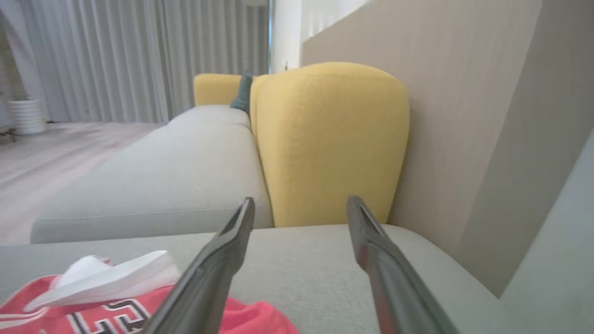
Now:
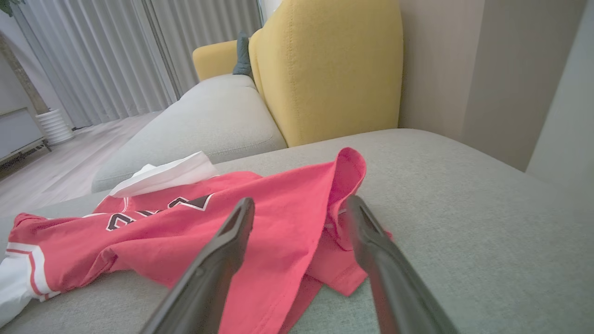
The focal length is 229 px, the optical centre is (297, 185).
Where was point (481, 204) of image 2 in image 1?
out of view
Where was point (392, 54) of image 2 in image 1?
[395, 150]
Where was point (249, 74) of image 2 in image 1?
[247, 112]
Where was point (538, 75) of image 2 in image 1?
[534, 202]
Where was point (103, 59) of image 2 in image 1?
[102, 61]
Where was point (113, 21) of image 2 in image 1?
[123, 29]
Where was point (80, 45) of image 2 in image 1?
[82, 42]
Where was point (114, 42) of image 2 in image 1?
[118, 48]
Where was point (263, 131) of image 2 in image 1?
[248, 192]
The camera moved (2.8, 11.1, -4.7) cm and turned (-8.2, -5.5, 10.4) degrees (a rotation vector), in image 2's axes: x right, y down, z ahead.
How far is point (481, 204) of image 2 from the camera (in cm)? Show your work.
Match in image 1: out of view, so can't triangulate
Depth: about 25.6 cm
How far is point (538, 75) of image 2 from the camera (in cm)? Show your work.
Match in image 1: (534, 202)
Lens distortion: too large to triangulate
Depth: about 45.4 cm
